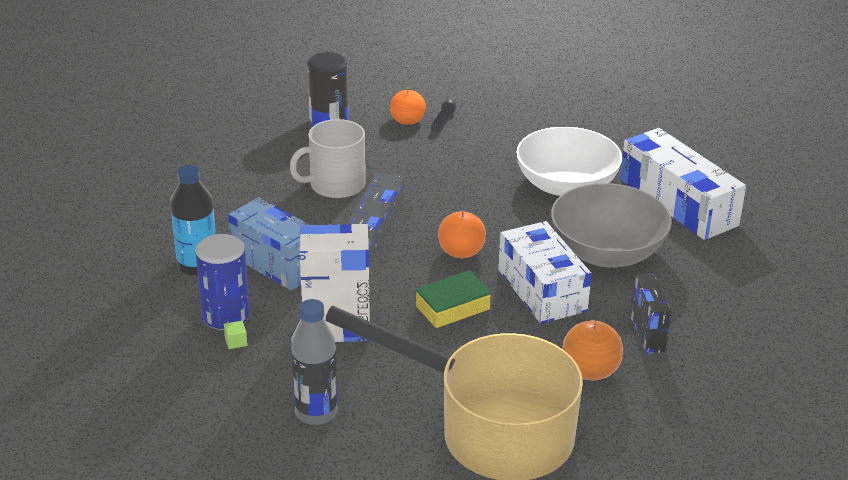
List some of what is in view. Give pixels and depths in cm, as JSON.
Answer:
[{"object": "bowl", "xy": [610, 223], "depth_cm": 211.9}]

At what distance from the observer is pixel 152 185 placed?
2.211 meters

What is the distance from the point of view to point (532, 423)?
1634 millimetres

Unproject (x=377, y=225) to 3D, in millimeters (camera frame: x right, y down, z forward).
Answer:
(-69, -22, 2063)

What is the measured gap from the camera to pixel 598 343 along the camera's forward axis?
5.898 feet

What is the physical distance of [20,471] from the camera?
169.2 centimetres

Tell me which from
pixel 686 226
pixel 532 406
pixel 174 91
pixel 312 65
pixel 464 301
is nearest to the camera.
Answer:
pixel 532 406

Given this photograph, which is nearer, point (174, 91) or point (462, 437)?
point (462, 437)

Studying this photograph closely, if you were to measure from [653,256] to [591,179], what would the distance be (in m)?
0.215

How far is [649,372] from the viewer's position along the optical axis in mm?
1856

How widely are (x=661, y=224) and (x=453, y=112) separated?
49.1cm

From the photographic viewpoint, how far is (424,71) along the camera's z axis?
252.8 cm

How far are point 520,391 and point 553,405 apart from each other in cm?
4.9

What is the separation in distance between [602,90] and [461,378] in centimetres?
87.8

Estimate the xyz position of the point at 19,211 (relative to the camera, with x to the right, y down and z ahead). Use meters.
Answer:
(-0.626, -0.044, 2.147)

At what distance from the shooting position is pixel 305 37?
2632mm

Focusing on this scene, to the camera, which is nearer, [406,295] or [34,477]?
[34,477]

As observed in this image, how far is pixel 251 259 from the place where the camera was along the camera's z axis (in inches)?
79.72
